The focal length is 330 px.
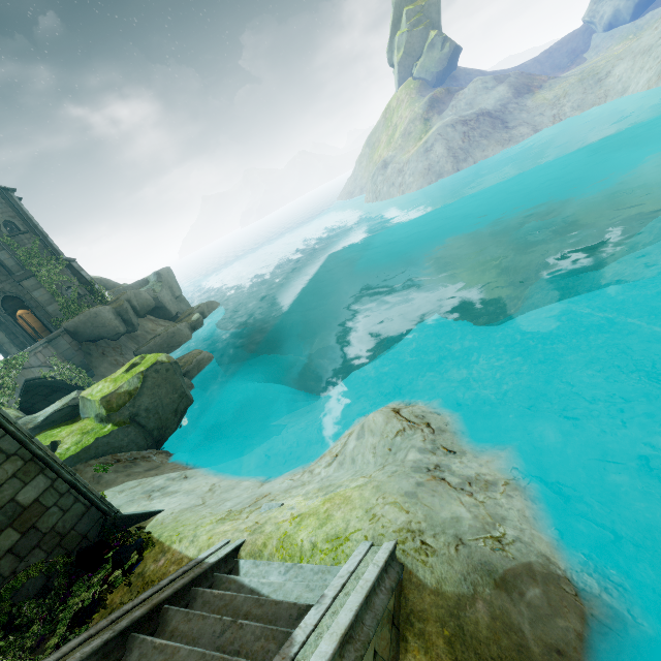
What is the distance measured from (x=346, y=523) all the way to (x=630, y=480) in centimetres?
466

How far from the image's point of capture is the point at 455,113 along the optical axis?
125 ft

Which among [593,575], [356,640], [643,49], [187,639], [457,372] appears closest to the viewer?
[356,640]

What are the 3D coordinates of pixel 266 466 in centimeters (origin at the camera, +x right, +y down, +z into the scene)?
(-183, 390, 950)

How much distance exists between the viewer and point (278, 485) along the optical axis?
301 inches

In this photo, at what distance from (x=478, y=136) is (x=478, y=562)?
39495 mm

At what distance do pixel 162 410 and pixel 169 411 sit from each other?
0.28 metres

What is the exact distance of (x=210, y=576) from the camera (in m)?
4.64

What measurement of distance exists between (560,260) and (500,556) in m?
21.6

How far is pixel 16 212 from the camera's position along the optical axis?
23062 mm

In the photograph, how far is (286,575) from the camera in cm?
443

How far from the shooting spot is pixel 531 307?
600 inches

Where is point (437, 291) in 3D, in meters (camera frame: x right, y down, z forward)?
(9.12, -3.31, 28.20)

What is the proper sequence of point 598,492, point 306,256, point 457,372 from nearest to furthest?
1. point 598,492
2. point 457,372
3. point 306,256

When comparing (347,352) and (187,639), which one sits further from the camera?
(347,352)

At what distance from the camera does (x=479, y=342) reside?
32.2ft

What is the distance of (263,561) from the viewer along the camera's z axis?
15.7ft

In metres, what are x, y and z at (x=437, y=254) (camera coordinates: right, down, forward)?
(9.89, -7.02, 30.56)

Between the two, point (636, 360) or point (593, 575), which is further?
point (636, 360)

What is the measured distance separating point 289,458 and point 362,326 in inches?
913

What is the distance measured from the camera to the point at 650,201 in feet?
66.4

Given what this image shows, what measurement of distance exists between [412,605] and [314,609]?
1197 millimetres

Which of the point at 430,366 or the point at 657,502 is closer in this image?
the point at 657,502
